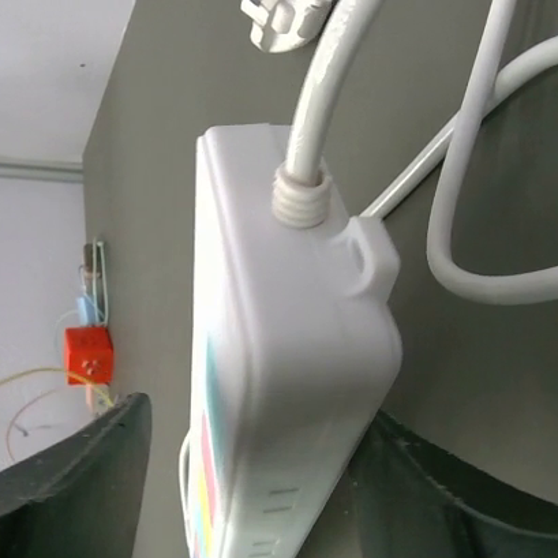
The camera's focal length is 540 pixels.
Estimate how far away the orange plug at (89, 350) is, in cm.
77.9
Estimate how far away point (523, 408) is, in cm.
15.5
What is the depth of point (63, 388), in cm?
97.3
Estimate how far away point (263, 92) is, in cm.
29.9
